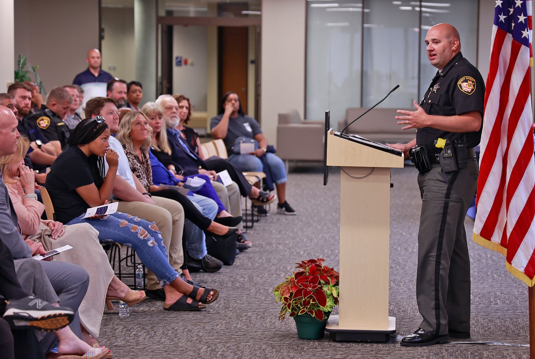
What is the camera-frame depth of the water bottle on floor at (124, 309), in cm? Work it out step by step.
Opposite edges: (122, 300), (122, 316)
Real size across the view ~ 9.4 cm
Size in the image = 316 - 300 = 16 px
Focal length ~ 1220 px
Distance from the camera = focal length * real size / size in the image = 1220 * 9.4 / 16 = 716.8 cm
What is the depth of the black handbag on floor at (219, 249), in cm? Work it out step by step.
Opposite edges: (231, 235), (231, 265)
Real size across the view ~ 22.9 cm
Size in the image = 265 - 235 = 30 px
Distance from the camera = focal length * real size / size in the image = 1220 * 22.9 / 30 = 931.3 cm
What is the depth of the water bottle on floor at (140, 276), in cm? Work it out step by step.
Opposite edges: (140, 264), (140, 289)
Real size across the view ~ 16.1 cm
Size in the image = 289 - 264 = 25 px
Distance from the camera = focal length * real size / size in the image = 1220 * 16.1 / 25 = 785.7 cm
